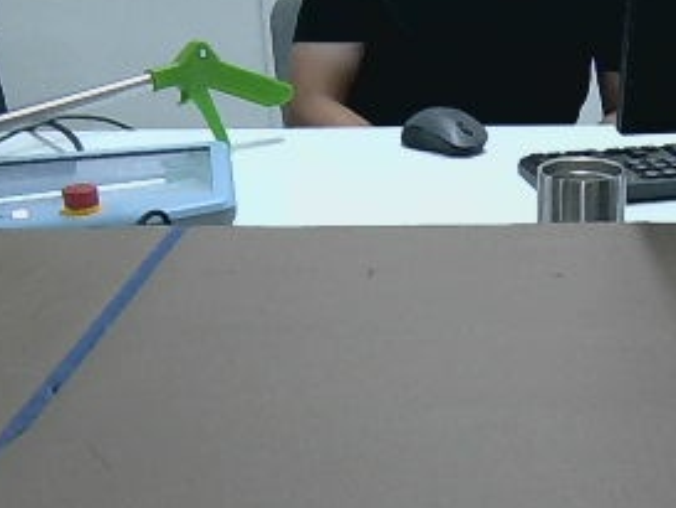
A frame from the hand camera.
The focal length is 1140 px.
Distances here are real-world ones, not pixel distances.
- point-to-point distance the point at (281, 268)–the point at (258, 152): 68 centimetres
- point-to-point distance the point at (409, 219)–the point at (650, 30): 37 centimetres
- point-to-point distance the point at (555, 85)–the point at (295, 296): 108 centimetres
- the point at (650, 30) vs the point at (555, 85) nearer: the point at (650, 30)
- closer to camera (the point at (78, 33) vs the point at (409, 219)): the point at (409, 219)
